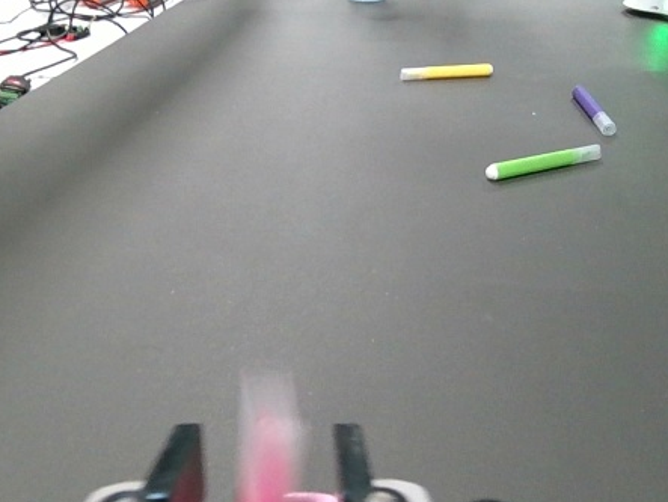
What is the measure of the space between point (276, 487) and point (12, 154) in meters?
0.590

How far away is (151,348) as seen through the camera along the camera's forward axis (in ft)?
1.227

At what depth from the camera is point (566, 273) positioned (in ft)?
1.465

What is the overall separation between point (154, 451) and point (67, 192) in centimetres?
33.9

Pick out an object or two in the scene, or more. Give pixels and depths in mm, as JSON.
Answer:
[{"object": "pink marker", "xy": [269, 498], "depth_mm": 179}]

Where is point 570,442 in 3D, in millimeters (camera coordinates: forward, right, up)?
(318, 127, -103)

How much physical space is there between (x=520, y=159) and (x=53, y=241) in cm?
44.0

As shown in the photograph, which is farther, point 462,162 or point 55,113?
point 55,113

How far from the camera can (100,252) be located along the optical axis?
0.467 m

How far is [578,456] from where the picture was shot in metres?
0.310

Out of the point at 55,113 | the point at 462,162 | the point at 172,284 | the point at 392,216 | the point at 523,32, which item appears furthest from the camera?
the point at 523,32

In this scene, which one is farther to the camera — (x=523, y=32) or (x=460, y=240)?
(x=523, y=32)

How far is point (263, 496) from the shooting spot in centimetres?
18.0

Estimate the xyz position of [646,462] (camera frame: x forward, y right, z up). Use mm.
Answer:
(309, 163, -110)

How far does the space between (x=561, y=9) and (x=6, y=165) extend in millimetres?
1062

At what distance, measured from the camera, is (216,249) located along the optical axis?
0.472m

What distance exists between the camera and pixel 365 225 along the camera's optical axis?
1.655 ft

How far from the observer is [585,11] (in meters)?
1.170
